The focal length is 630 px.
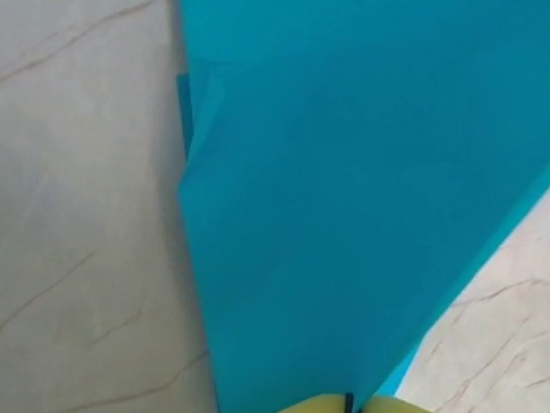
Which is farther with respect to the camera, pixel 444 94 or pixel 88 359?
pixel 444 94

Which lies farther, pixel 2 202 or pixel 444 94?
pixel 444 94

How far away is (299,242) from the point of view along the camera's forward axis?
107mm

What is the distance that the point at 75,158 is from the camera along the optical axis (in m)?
0.09

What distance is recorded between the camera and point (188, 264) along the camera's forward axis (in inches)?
3.97

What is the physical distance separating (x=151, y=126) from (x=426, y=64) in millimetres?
53

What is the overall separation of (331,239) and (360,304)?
0.01 metres

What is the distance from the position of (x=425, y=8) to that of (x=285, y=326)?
0.07 meters

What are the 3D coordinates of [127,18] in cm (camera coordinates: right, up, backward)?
(-2.2, 2.8, -9.5)

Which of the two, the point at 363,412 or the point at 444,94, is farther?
the point at 444,94

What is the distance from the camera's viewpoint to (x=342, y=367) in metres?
0.11

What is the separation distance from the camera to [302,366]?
107 mm

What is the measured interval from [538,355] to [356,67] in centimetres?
8.0

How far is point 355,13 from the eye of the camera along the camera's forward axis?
111mm

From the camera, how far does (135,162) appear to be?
97mm

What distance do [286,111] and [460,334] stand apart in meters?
0.06

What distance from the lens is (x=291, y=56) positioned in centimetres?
10.7

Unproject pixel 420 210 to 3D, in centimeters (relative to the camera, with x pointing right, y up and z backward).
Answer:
(2.7, -0.1, -11.4)

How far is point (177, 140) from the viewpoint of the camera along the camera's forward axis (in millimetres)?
99

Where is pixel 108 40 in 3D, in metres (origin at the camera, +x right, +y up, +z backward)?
(-0.024, 0.024, -0.094)

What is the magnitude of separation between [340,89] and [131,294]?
0.161 feet
